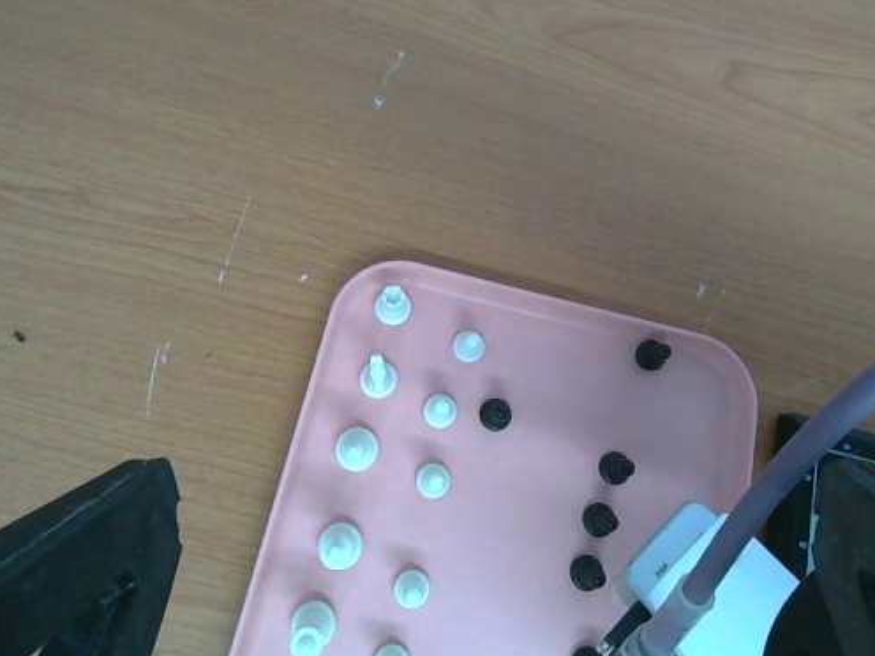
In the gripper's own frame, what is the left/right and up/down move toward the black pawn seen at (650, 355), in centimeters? Right 7.8 centimeters and down 12.5 centimeters
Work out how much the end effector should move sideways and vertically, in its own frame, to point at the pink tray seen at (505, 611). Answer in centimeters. Right 0.4 centimeters and down 20.8 centimeters
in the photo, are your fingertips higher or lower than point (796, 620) Higher
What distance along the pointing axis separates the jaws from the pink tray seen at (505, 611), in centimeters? 14.4 centimeters
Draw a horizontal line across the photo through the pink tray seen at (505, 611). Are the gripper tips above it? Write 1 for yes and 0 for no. 1
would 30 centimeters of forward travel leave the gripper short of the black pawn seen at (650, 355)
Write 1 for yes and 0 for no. 0
